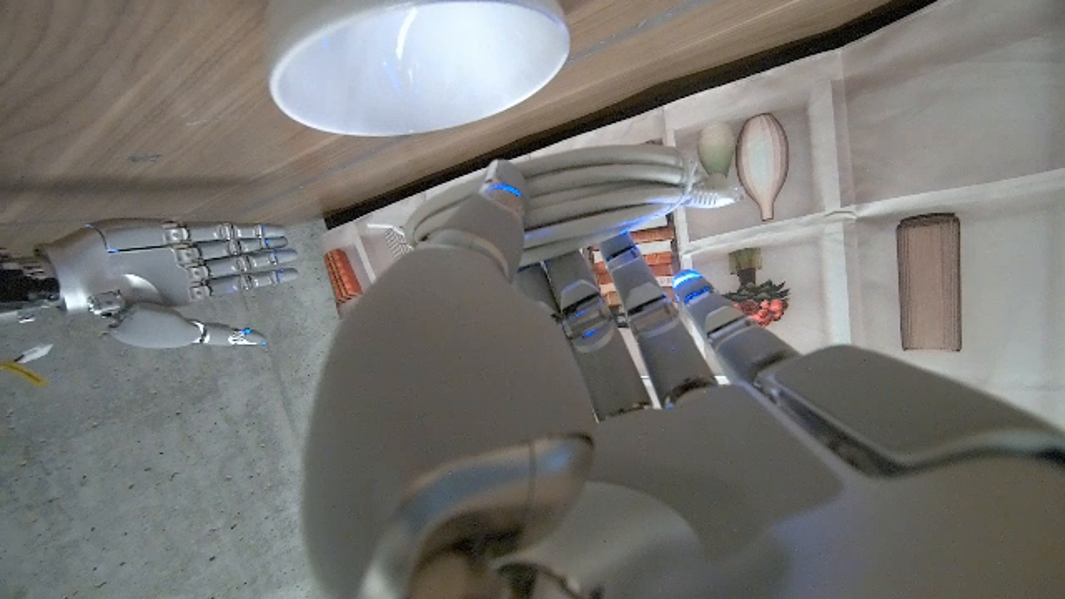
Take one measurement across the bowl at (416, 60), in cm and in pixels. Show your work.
Actual span ≈ 13.2 cm
Edges: (268, 68), (561, 68)
Span in pixels = 561 - 268 = 293 px
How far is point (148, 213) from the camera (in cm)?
52.0
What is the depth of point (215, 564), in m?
0.73
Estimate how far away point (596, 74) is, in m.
0.41
